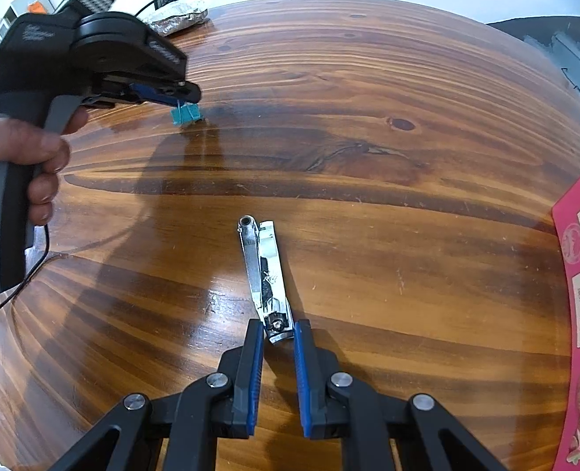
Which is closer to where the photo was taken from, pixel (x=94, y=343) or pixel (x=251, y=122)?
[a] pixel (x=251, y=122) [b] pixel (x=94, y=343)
b
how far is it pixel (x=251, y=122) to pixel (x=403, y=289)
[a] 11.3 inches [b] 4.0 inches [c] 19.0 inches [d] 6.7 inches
d
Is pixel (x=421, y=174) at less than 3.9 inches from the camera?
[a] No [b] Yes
a
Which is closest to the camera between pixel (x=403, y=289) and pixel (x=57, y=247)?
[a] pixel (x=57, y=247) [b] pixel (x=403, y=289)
b
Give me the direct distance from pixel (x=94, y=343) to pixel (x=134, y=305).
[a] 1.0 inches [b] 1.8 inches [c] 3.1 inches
b
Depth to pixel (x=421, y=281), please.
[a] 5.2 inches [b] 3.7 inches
a
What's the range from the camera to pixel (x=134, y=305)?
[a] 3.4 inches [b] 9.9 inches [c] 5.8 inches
c
